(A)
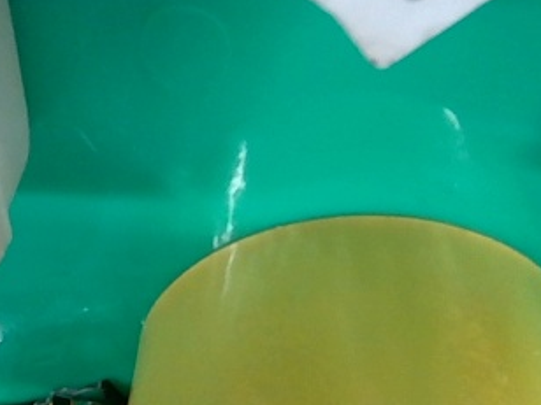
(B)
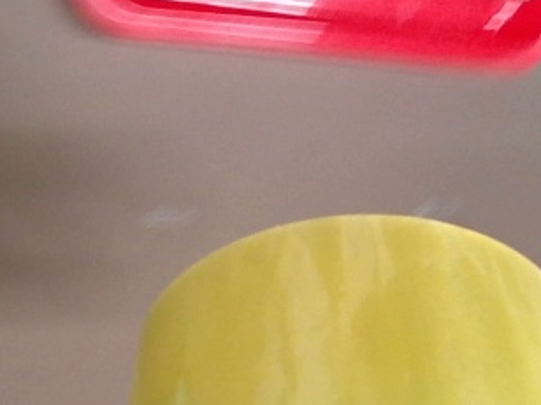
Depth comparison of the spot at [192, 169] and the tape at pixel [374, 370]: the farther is the spot at [192, 169].
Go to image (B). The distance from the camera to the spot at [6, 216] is 41.5 cm.
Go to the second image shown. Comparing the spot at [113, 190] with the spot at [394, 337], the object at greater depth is the spot at [113, 190].
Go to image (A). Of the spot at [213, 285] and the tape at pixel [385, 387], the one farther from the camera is the spot at [213, 285].
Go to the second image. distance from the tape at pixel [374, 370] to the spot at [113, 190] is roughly 35.0 cm
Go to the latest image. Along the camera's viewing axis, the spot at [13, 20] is 38.3 cm out.
